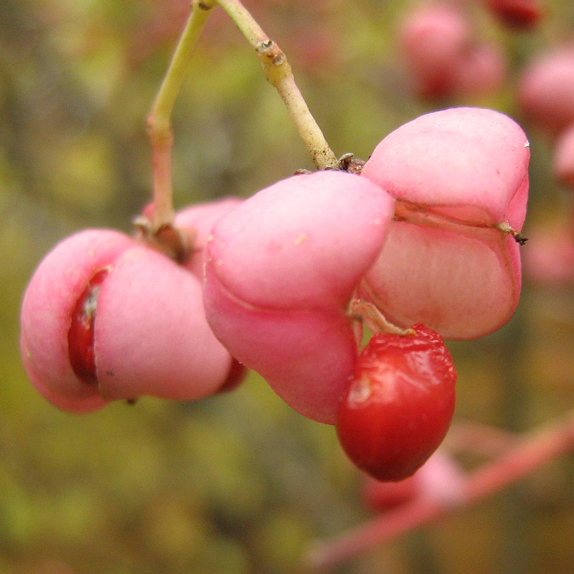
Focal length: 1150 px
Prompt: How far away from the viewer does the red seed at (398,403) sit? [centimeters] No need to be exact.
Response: 5 cm.

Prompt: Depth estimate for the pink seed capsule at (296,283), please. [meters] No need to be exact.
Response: 0.05 m.

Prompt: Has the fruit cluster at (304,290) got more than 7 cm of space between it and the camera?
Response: No.

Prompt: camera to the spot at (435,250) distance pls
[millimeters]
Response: 56 mm.

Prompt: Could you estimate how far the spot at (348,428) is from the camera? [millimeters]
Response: 52 mm.

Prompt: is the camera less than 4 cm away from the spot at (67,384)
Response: No.

